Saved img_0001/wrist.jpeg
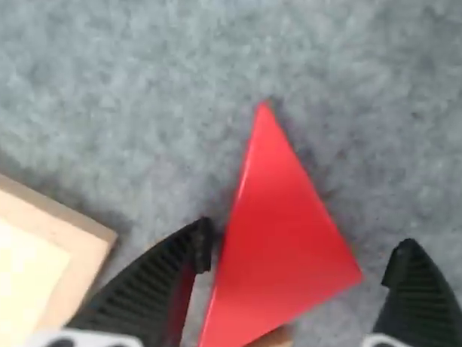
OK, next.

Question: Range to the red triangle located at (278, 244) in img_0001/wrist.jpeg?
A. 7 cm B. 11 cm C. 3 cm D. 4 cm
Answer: B

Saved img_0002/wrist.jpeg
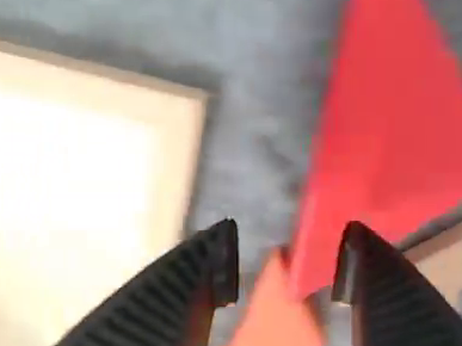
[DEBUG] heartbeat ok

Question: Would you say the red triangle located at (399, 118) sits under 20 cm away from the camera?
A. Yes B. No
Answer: A

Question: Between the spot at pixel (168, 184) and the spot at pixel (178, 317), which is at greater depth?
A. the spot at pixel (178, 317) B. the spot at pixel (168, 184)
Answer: B

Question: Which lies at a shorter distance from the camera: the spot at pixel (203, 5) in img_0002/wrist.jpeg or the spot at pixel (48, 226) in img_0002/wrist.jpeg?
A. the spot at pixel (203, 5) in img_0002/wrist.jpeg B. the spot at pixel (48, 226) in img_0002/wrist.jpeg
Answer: A

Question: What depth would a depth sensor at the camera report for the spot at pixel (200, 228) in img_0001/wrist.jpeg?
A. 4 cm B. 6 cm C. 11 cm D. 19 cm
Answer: C

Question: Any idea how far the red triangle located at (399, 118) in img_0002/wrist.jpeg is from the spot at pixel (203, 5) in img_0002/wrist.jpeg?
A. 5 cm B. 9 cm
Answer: A

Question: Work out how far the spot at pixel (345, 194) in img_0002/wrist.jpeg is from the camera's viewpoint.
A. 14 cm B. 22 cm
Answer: A

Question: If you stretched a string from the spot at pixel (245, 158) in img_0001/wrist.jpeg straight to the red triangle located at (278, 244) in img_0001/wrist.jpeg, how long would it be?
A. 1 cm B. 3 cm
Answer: B

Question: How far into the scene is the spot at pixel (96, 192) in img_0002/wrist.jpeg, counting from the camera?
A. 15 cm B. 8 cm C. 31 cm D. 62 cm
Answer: A

